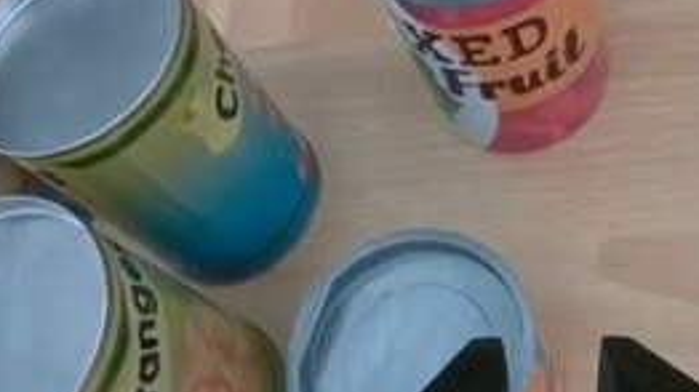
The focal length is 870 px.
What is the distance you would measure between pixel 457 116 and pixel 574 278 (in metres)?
0.065

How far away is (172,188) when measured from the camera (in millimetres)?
255

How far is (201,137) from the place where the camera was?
9.84 inches

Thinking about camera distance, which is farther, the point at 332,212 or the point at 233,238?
the point at 332,212

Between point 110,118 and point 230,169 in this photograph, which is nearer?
point 110,118

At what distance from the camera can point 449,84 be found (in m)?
0.260

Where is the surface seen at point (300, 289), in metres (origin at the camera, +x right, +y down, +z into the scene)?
(-0.016, 0.032, 0.301)

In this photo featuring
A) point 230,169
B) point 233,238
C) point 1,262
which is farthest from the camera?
point 233,238

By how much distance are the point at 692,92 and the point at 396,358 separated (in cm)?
13.8

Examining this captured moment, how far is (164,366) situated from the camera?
0.727 feet

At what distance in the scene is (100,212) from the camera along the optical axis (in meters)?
0.258

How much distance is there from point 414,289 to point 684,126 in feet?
0.368

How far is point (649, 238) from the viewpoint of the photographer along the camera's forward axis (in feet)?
0.864

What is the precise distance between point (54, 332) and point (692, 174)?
0.191 m

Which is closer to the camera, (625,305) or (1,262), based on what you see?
(1,262)

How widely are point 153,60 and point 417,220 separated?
10.5cm

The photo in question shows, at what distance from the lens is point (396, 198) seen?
302 mm

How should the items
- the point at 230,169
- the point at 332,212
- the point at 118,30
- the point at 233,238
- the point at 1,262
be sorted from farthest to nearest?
the point at 332,212 > the point at 233,238 > the point at 230,169 > the point at 118,30 > the point at 1,262

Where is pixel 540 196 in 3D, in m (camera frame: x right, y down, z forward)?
(0.064, 0.000, 0.283)

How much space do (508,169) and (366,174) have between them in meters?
0.051

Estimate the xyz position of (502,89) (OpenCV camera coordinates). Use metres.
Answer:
(0.046, -0.032, 0.254)

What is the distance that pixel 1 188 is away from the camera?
11.96 inches

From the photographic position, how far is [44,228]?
22.1 centimetres
